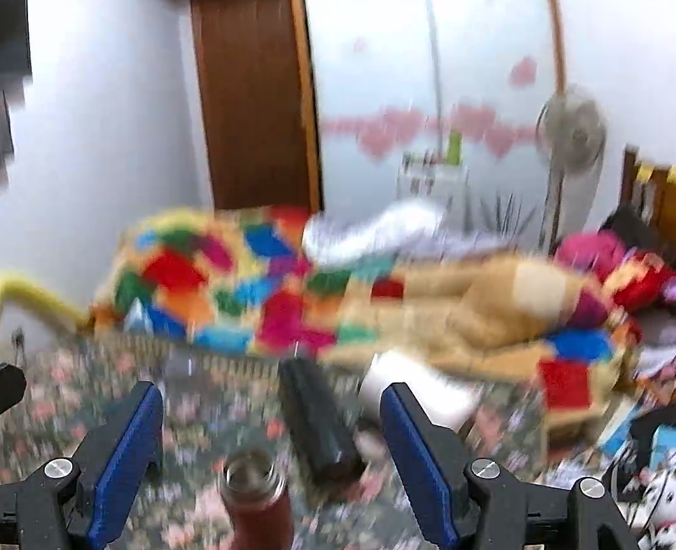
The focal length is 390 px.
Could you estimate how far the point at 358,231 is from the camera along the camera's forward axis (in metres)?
1.22

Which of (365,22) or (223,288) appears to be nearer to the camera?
(223,288)

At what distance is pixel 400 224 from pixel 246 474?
37.25 inches

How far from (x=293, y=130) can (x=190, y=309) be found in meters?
2.18

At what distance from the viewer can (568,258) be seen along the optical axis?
1.26m

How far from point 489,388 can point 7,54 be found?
1769mm

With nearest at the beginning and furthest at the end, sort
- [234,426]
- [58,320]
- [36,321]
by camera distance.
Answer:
[234,426] → [36,321] → [58,320]

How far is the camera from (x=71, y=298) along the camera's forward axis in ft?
4.92

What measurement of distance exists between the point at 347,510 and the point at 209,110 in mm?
2929

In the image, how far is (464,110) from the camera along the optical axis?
2.01 metres

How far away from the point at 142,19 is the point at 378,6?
1464 mm

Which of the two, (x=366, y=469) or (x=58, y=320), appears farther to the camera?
(x=58, y=320)

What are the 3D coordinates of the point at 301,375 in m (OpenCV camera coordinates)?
(-0.044, 0.125, 0.480)

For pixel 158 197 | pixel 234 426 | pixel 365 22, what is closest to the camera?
pixel 234 426

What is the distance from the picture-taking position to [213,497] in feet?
1.22

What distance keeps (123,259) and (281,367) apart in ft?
2.31

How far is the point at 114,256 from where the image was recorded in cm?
184.9

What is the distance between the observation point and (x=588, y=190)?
1.76 meters

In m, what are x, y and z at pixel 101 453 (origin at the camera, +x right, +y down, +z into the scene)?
(-0.049, 0.039, 0.067)

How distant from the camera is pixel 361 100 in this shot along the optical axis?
2064 mm

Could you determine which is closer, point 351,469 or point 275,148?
point 351,469

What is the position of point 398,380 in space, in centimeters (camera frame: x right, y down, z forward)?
(7.2, 11.9, 44.0)

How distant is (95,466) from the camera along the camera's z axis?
0.06 meters
